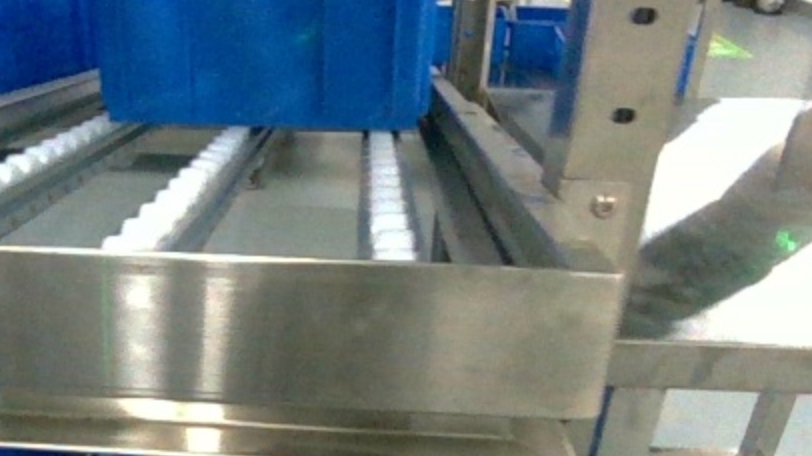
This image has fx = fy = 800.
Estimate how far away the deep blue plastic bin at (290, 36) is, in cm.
76.2
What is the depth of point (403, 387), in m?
0.340
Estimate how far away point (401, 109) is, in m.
0.765
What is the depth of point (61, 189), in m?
0.674
